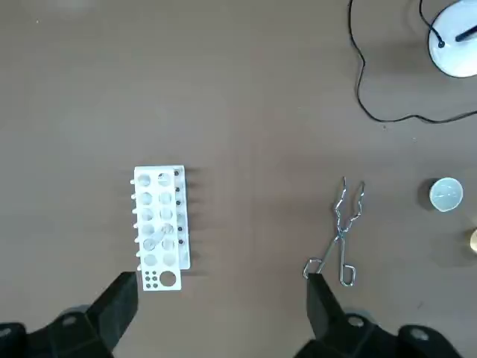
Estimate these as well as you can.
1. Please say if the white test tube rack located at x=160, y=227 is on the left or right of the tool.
Left
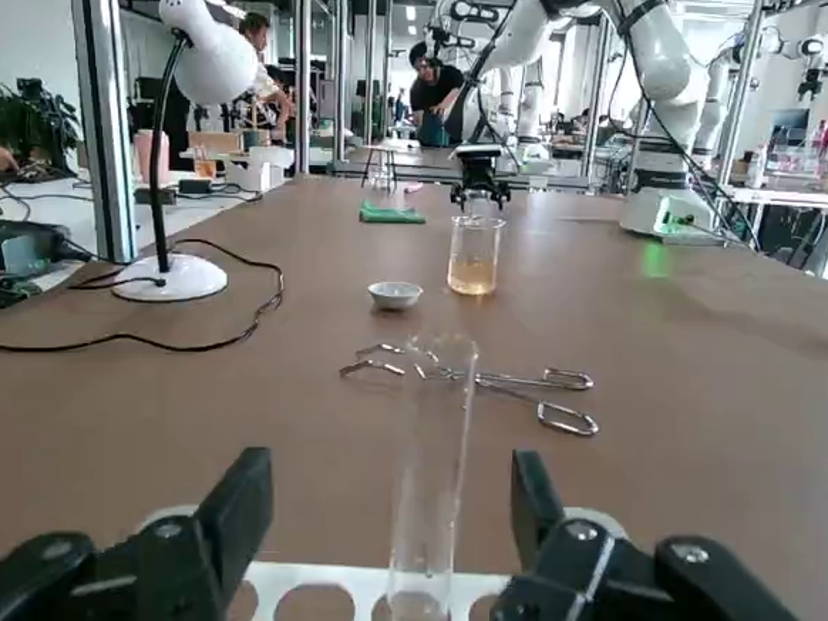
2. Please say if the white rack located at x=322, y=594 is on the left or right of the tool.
Left
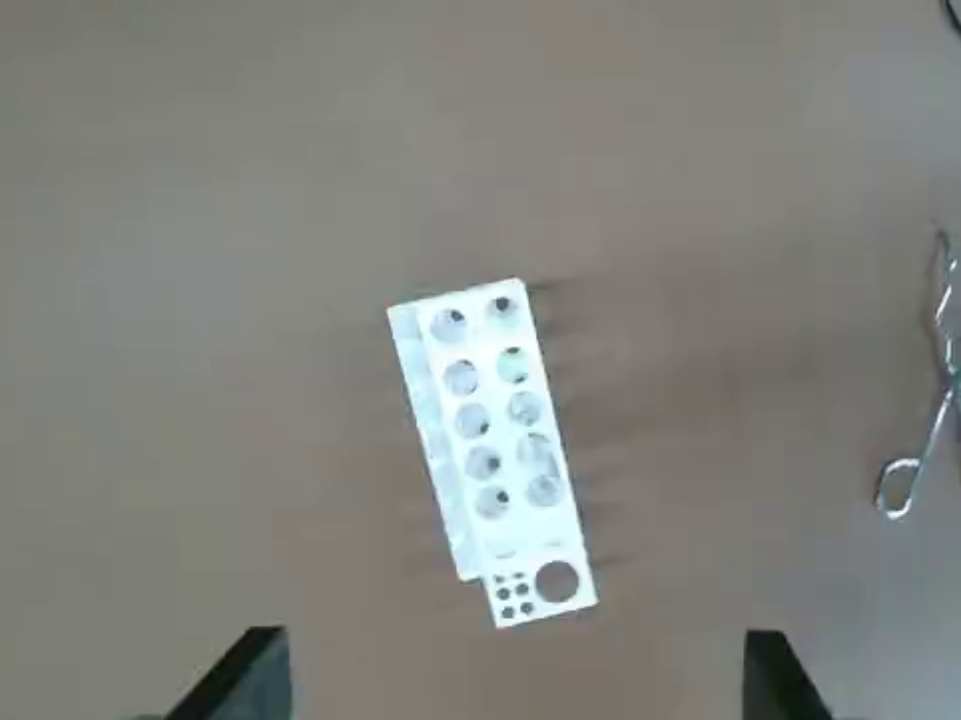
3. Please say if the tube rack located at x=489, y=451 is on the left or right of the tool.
Left
